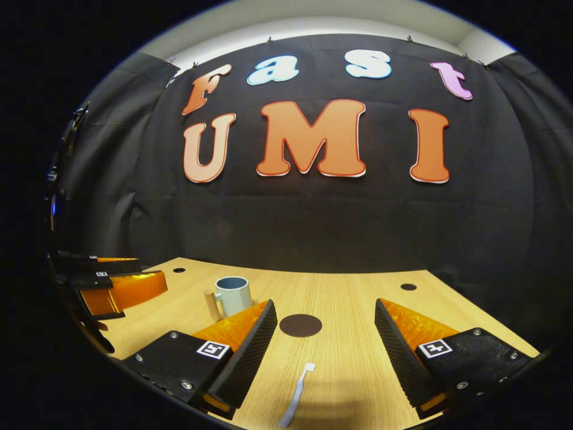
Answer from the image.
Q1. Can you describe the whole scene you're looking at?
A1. Through a round fisheye view, I see my two gripper fingers, with orange inner parts and black-and-white markers, over a table. A mug, a toothbrush and a dark round disc are on or set into the tabletop. Behind it hangs a black cloth with colourful letters spelling "Fast UMI".

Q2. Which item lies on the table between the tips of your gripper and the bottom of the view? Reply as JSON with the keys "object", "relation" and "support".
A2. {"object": "toothbrush", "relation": "on", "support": "table"}

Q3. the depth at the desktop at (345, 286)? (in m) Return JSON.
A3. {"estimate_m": 0.513}

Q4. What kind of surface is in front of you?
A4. It is a light wood-grain tabletop.

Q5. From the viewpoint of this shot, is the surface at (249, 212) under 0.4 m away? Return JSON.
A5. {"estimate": false}

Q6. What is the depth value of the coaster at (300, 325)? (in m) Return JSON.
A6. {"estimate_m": 0.338}

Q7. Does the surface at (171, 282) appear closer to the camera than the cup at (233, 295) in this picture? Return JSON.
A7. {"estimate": false}

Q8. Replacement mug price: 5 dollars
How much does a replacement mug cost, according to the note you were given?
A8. 5 dollars

